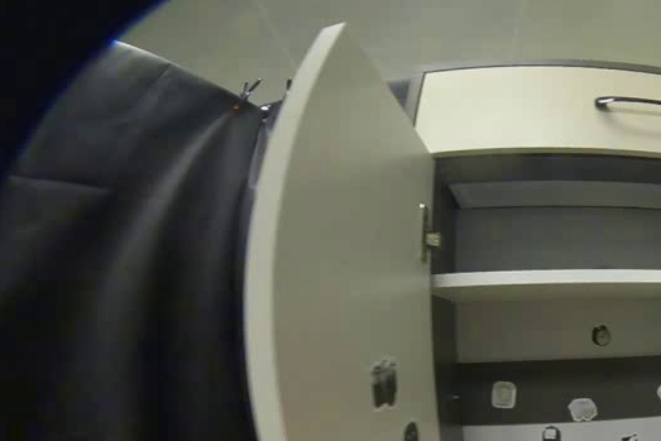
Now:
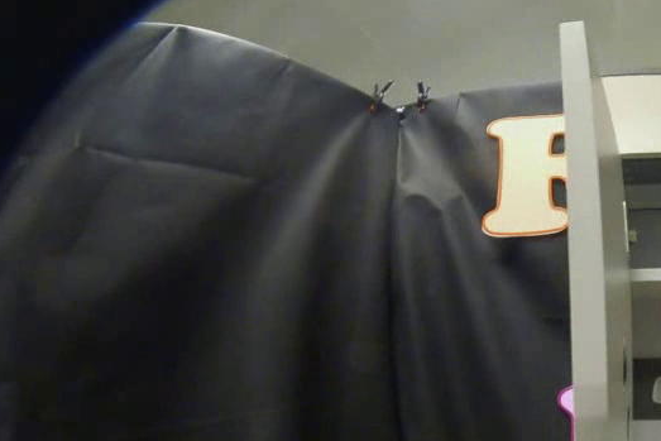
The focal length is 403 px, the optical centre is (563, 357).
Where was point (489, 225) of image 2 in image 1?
hidden
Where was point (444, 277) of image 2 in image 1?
hidden
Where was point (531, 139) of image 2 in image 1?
hidden
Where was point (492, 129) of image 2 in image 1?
hidden
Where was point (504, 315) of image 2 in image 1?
hidden
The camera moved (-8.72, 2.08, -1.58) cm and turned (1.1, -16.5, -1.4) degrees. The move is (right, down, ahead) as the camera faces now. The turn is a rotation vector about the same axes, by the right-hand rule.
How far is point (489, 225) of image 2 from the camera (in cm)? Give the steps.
Match in image 1: hidden, so can't triangulate
Estimated depth ≈ 72.6 cm
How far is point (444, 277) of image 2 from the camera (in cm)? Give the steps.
Match in image 1: hidden, so can't triangulate
Estimated depth ≈ 73.5 cm
